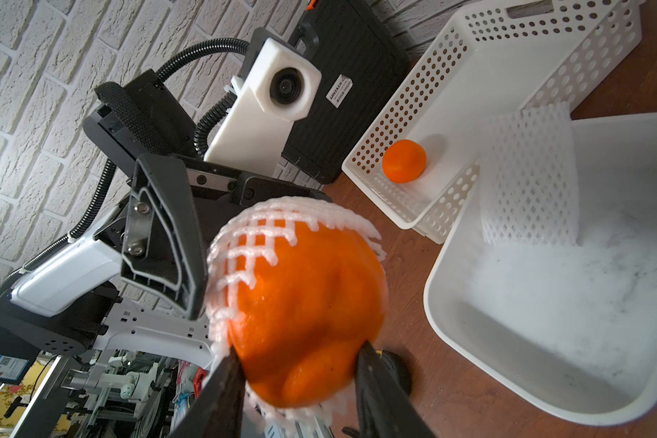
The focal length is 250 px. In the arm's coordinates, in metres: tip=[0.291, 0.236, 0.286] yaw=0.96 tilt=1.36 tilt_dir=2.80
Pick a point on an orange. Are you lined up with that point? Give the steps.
Orange: at (304, 303)
Going straight down, the gripper lands at: (303, 355)
Gap right in the image ≈ 0.016 m
Gap up in the image ≈ 0.010 m
Image right, in the arm's axes = (cos(yaw), sin(yaw)) = (cos(0.96), sin(0.96)) = (0.574, 0.819)
Image up, in the arm's axes = (-sin(yaw), cos(yaw)) = (-0.819, 0.574)
Move = gap right × image right + gap up × image up = 0.016 × (0.574, 0.819) + 0.010 × (-0.819, 0.574) = (0.001, 0.019) m
New position = tip + move = (0.291, 0.236) + (0.001, 0.019) = (0.292, 0.255) m
Length of the move = √(0.001² + 0.019²) = 0.019 m
Lined up (within 0.02 m)? 0.019 < 0.02, so yes
